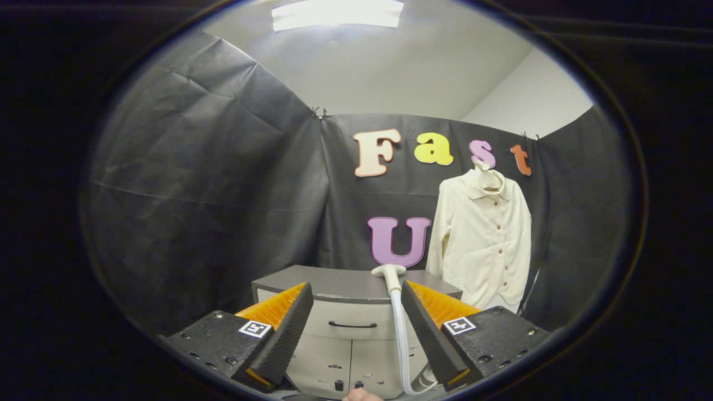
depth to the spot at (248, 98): 42.8cm
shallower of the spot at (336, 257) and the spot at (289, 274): the spot at (289, 274)
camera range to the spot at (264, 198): 60.0cm
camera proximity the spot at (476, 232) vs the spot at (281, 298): the spot at (281, 298)
